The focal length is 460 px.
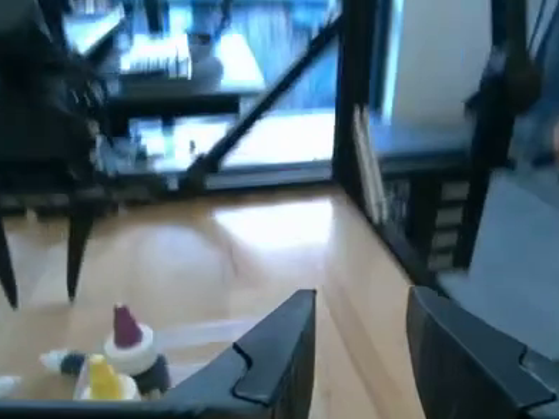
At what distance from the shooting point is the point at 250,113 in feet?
1.983

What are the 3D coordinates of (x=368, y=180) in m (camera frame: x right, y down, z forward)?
(0.118, -0.038, 0.603)

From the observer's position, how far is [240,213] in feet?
1.980

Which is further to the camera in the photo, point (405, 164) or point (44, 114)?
point (405, 164)

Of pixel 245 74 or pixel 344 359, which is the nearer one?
pixel 344 359

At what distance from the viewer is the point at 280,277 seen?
1.582 feet

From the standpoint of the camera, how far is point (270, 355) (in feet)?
0.229

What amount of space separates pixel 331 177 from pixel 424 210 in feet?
0.546

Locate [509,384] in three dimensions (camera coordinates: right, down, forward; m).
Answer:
(0.031, 0.024, 0.059)

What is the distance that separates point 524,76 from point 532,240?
168.1 cm

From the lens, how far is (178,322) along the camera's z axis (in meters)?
0.423

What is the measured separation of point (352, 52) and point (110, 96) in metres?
0.476

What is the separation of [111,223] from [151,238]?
0.227ft

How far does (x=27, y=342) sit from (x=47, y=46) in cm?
24.4

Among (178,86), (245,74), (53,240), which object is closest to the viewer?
(53,240)

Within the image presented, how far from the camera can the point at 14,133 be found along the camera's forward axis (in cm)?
31.8

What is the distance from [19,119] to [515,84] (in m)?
0.604

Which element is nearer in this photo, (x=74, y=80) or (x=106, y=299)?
(x=74, y=80)

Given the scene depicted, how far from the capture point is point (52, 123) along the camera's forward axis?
1.054 ft

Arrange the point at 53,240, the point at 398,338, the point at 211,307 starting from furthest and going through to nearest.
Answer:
the point at 53,240 → the point at 211,307 → the point at 398,338

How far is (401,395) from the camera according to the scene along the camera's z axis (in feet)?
1.140

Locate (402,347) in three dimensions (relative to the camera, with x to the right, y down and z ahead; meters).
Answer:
(0.108, 0.120, 0.392)

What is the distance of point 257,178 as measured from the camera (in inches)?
25.65
